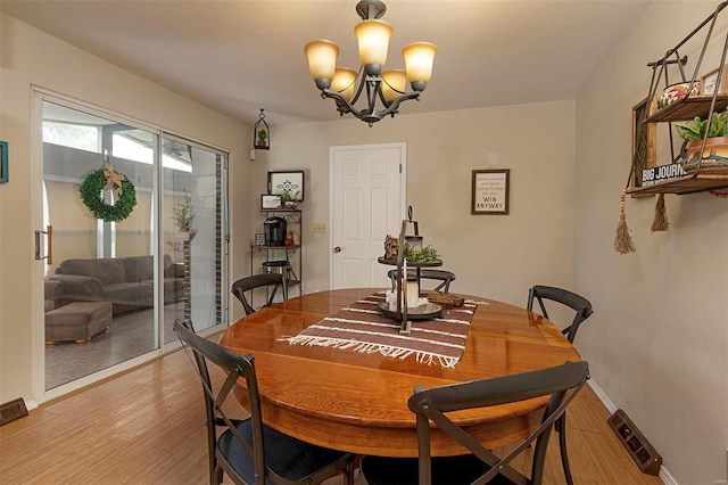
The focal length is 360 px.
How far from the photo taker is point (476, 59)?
263cm

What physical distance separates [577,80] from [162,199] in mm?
3776

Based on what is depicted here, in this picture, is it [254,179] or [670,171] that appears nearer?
[670,171]

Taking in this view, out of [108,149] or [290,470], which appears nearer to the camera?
[290,470]

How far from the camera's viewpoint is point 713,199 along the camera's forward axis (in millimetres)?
1428

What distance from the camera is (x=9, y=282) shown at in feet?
7.18

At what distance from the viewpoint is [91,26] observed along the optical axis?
7.36ft

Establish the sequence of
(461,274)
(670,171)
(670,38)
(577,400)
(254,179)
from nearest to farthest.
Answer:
(670,171) → (670,38) → (577,400) → (461,274) → (254,179)

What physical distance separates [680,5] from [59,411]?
4098 millimetres

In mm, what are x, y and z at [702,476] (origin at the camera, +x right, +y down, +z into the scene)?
(1386, 957, 1461)

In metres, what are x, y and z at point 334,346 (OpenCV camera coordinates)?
(-0.11, 0.39, 1.32)

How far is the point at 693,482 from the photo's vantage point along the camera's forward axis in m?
1.51

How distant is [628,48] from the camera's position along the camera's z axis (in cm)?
222

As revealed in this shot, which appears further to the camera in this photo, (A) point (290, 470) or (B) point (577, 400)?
(B) point (577, 400)

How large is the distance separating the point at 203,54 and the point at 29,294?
6.49ft

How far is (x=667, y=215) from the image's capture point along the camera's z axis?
1.75 meters

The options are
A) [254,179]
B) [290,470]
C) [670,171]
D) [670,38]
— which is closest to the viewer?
[290,470]

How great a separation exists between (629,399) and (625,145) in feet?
5.11

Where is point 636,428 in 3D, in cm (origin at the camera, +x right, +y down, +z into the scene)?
(151, 103, 197)

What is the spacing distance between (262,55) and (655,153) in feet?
8.31

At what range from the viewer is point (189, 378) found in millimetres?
2793

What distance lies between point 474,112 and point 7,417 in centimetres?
432

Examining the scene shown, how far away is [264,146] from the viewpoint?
12.6 ft
